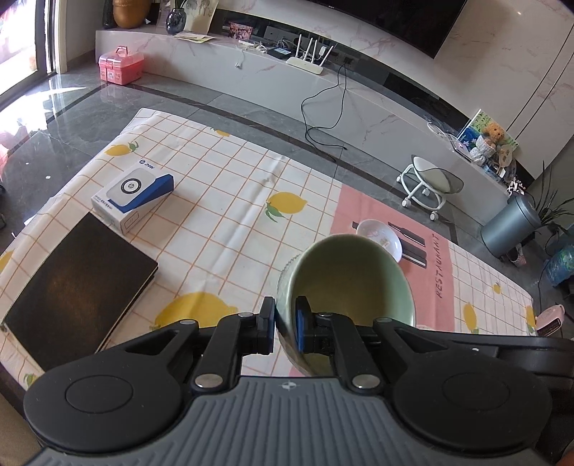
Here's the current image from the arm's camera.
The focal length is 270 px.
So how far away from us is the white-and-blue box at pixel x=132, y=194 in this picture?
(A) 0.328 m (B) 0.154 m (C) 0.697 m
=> A
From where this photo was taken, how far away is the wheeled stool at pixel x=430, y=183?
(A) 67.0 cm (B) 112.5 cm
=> B
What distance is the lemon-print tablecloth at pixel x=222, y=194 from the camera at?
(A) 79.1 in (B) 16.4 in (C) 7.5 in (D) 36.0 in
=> B
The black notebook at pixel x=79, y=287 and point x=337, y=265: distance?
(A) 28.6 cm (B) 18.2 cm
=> A
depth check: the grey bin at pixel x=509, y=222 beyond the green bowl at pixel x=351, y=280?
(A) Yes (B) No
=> A
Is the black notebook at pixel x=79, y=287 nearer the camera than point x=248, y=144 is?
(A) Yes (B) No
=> A
